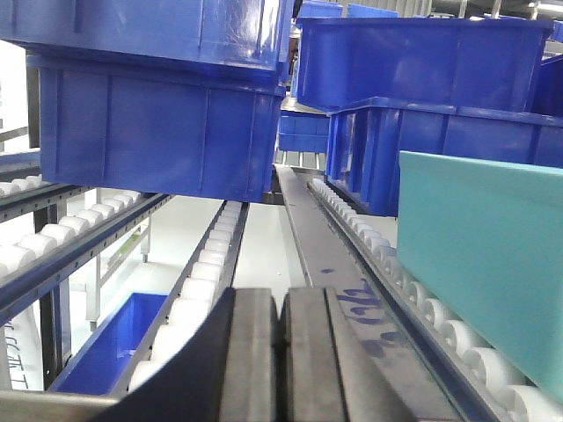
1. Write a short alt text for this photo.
Plastic bins on white roller tracks
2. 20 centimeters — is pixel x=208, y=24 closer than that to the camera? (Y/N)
N
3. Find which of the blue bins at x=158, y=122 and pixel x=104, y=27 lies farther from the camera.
blue bins at x=158, y=122
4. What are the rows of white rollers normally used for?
Sliding bins or boxes along
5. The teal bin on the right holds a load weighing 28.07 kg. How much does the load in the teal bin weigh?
The load in the teal bin weighs 28.07 kg.
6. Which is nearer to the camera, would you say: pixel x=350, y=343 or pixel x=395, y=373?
pixel x=350, y=343
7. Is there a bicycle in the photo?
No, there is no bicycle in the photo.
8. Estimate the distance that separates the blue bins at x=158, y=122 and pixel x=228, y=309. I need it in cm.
54.6
